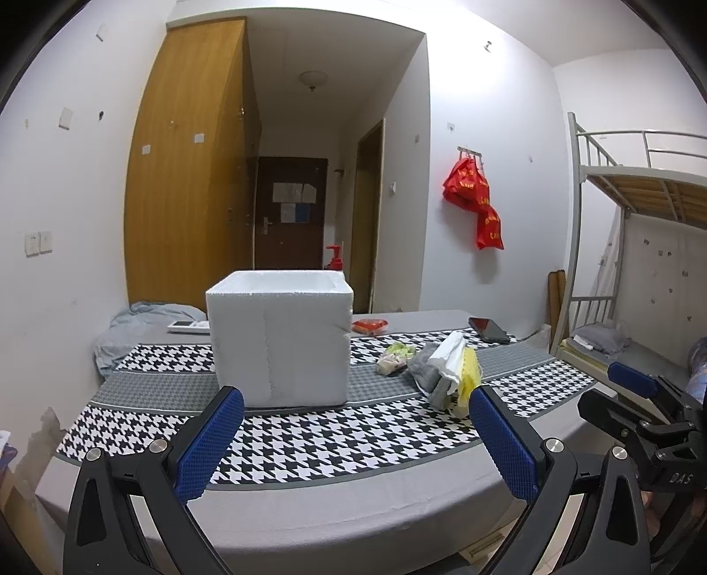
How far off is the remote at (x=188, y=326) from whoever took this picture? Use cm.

55.5 cm

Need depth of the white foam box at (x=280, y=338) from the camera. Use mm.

317 mm

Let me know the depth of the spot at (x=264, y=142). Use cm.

334.8 cm

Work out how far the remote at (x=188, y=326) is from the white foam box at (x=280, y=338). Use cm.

38.7 cm

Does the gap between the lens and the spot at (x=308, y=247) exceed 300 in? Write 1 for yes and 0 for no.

0

